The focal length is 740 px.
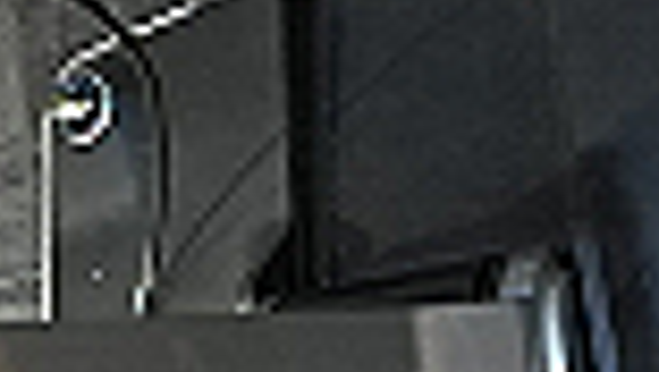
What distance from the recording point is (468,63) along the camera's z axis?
499mm

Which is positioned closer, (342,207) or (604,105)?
(604,105)

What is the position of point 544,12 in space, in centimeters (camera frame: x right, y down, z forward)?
(14.1, -11.3, 48.1)

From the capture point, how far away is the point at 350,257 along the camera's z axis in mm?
494

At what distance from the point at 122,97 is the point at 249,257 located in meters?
0.181

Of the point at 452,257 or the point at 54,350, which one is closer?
the point at 54,350

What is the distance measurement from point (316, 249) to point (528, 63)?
0.186 m

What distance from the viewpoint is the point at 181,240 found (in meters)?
0.543

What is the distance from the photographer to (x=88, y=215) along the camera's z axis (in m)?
0.597

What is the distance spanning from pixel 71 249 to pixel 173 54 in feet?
0.548

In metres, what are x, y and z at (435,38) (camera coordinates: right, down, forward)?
(0.075, -0.102, 0.522)

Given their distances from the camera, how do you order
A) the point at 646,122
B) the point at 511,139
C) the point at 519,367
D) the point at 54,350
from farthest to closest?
1. the point at 511,139
2. the point at 646,122
3. the point at 519,367
4. the point at 54,350

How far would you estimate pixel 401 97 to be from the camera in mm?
519

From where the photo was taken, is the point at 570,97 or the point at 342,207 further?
the point at 342,207

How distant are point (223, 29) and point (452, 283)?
0.306 meters

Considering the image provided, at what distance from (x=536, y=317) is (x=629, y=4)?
20.9cm

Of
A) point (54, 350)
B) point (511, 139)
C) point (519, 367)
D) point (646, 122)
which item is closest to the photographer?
point (54, 350)

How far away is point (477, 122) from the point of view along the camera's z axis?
0.479 meters

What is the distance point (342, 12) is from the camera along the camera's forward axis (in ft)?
1.895

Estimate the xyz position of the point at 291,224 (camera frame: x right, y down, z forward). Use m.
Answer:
(-0.023, 0.026, 0.499)

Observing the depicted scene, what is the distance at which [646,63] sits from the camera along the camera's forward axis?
0.401m

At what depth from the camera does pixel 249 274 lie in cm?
50.4

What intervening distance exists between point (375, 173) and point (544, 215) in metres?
0.126
